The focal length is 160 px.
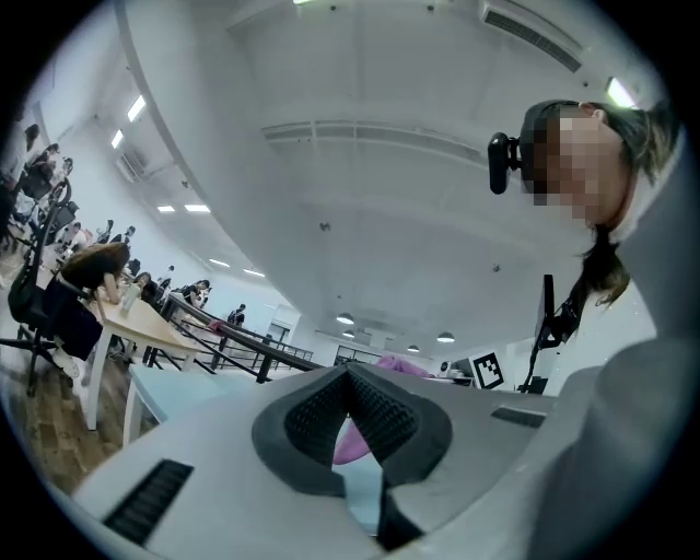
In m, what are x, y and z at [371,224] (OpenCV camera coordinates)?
(0.448, -1.130, 3.234)

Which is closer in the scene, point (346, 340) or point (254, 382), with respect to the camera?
point (254, 382)

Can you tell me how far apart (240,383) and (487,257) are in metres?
4.337

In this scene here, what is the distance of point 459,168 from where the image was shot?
6.104ft

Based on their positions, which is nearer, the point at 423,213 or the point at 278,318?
the point at 423,213

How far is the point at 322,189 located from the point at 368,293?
133.12 inches

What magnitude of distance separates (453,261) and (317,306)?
4913 millimetres

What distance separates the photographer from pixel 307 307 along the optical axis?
18.744ft

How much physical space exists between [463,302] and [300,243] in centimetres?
478.0

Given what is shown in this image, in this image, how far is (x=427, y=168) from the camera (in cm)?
204.1

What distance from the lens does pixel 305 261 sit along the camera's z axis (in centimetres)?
446.0

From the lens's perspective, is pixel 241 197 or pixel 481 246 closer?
pixel 241 197

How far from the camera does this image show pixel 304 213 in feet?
11.248

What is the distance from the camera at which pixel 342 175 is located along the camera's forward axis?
2496 mm

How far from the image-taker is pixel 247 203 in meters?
2.213

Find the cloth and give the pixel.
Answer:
[352, 443]

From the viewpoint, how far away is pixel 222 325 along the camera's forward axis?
4.073 feet

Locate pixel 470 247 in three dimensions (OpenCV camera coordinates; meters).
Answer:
(2.478, -0.669, 2.902)
